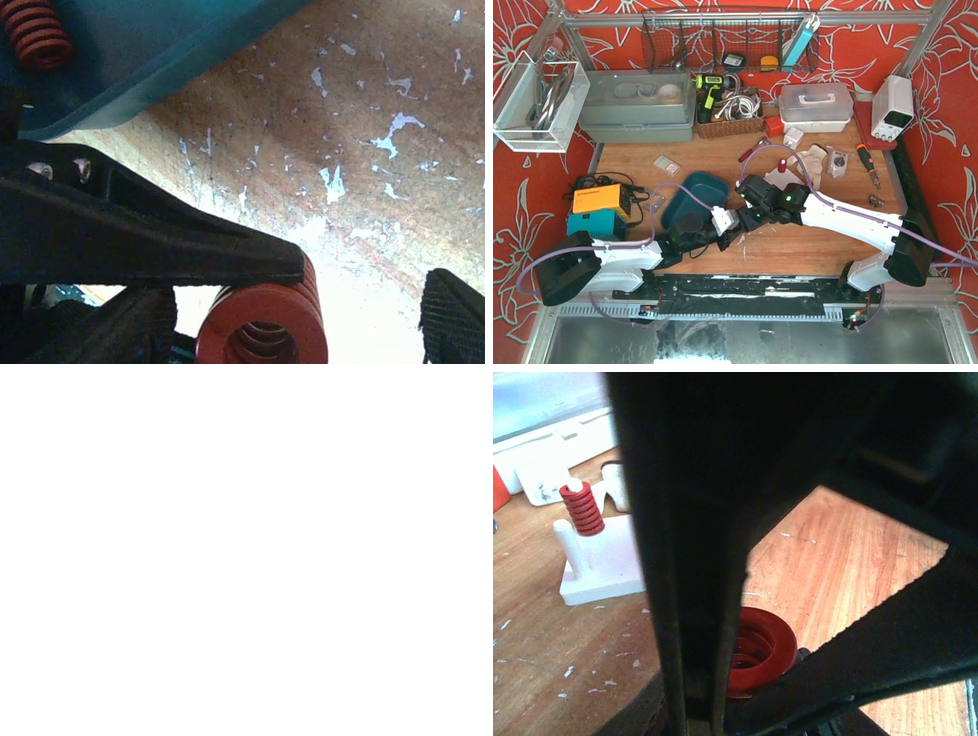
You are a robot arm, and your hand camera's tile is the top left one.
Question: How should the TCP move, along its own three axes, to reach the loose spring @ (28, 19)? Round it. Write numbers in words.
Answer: Left sixteen centimetres, up three centimetres and forward sixteen centimetres.

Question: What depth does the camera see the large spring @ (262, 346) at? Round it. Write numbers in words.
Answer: Ten centimetres.

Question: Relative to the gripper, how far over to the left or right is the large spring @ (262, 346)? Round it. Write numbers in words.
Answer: Left one centimetre.

